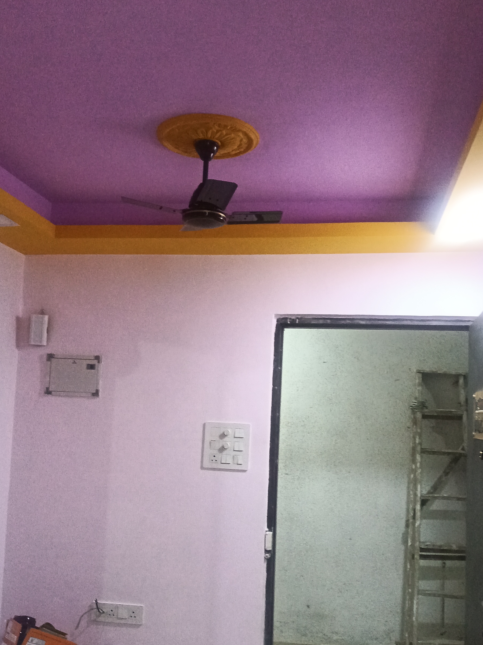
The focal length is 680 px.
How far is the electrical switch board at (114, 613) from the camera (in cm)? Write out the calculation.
Edge pixels: (92, 611), (143, 616)
Physical span: about 24.6 cm
Apparent span = sqrt((143 - 92)^2 + (616 - 611)^2) = 51 px
Depth = focal length * physical span / apparent span = 680 * 24.6 / 51 = 328.0 cm
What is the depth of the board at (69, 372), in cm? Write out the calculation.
Edge pixels: (48, 375), (100, 375)
Physical span: about 25.6 cm
Apparent span = 100 - 48 = 52 px
Depth = focal length * physical span / apparent span = 680 * 25.6 / 52 = 334.8 cm
